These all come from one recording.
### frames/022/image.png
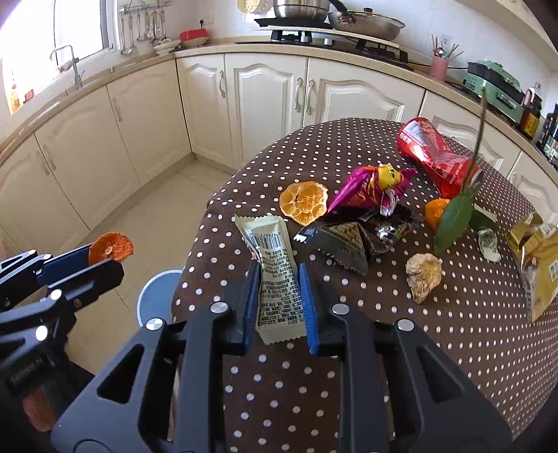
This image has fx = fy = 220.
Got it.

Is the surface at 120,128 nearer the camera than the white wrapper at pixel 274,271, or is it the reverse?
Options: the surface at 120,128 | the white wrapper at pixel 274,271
the white wrapper at pixel 274,271
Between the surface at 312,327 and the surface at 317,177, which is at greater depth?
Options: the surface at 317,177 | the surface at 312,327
the surface at 317,177
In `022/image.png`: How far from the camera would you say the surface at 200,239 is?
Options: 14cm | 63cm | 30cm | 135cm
14cm
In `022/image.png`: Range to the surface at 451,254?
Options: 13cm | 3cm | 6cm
13cm
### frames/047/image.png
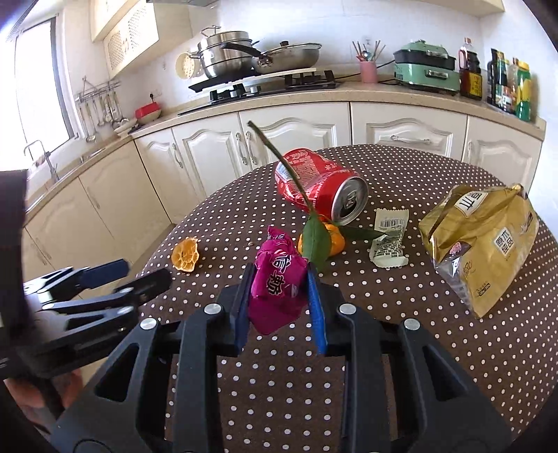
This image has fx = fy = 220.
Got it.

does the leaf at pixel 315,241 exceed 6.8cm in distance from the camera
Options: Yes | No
Yes
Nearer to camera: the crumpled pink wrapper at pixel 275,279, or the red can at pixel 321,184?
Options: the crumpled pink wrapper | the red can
the crumpled pink wrapper
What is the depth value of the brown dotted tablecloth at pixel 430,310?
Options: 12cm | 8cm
12cm
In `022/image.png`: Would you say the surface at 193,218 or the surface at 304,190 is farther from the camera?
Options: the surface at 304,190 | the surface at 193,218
the surface at 193,218
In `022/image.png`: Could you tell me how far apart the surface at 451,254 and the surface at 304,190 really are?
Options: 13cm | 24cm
13cm
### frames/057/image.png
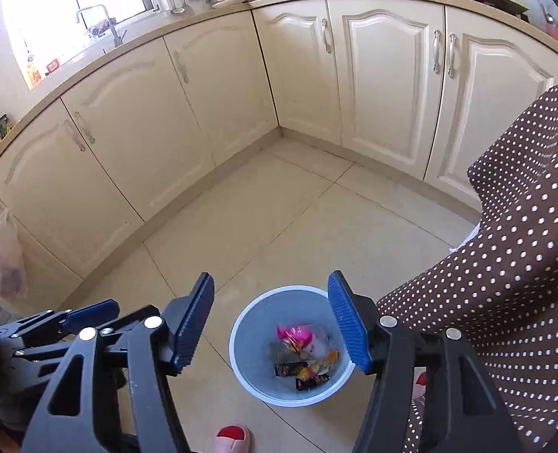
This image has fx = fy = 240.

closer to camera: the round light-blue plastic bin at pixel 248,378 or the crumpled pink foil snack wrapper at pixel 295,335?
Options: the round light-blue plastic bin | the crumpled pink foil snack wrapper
the round light-blue plastic bin
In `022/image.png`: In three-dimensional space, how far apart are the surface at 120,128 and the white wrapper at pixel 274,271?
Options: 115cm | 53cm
115cm
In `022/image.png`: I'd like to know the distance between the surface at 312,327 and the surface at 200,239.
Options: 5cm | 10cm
10cm
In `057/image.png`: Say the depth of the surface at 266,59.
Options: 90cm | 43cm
90cm
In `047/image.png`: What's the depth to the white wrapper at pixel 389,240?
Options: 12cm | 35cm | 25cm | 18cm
18cm
